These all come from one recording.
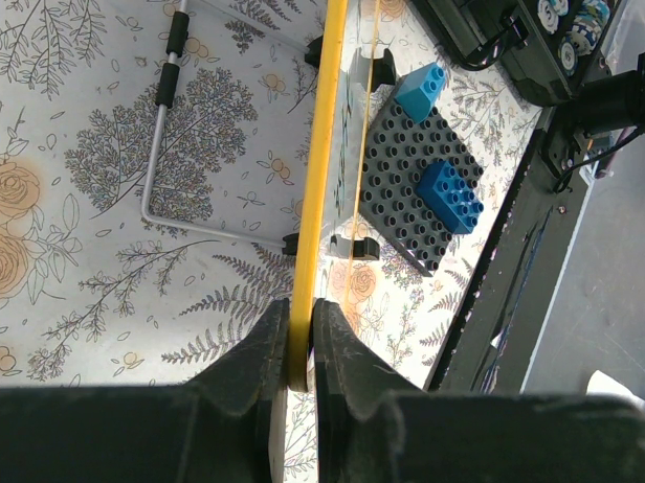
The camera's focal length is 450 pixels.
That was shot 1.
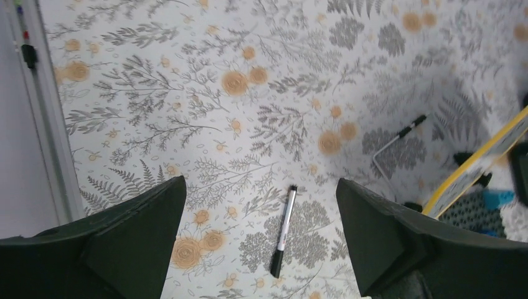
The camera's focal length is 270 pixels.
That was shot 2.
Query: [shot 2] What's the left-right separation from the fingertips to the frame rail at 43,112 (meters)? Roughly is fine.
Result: left by 0.31 metres
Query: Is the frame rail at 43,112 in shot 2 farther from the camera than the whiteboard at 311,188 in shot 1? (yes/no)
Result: yes
